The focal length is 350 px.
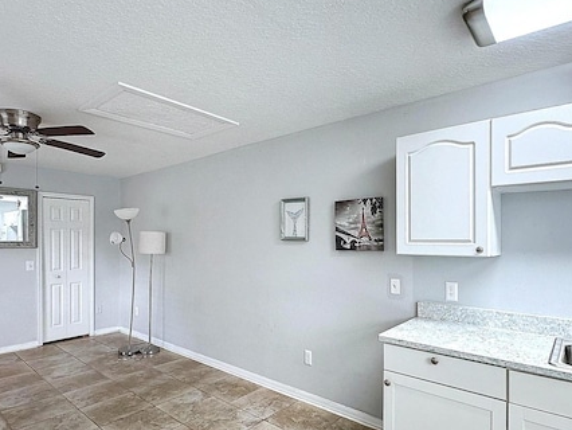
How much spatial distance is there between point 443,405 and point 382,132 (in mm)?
1847

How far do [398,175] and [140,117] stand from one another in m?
2.00

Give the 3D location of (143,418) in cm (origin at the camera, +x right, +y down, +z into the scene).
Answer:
(-115, 164, 272)

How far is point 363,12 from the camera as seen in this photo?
1.57 meters

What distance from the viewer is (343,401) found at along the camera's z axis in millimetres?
2744

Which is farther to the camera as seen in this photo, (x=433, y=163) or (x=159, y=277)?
(x=159, y=277)

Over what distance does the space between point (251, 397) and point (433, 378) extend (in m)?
1.92

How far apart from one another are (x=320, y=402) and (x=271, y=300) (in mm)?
985

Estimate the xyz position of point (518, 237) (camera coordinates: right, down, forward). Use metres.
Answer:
(1.37, 0.14, 2.04)

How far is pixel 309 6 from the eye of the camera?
1.53 m

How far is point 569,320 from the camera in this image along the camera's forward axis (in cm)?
184

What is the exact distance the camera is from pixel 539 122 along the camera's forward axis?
68.8 inches

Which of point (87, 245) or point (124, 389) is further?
point (87, 245)

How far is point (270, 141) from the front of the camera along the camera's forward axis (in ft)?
11.2

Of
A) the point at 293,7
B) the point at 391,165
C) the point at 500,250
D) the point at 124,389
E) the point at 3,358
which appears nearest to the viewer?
the point at 293,7

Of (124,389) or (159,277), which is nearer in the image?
(124,389)

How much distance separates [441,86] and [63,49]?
2.15m

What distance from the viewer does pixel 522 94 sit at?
2077 millimetres

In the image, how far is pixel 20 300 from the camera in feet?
14.9

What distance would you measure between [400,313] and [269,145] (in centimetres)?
194

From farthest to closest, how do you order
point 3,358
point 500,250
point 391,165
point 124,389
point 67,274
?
point 67,274
point 3,358
point 124,389
point 391,165
point 500,250

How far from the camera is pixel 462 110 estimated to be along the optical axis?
7.54 feet

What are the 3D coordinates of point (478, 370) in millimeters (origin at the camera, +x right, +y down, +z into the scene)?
(906, 732, 1588)
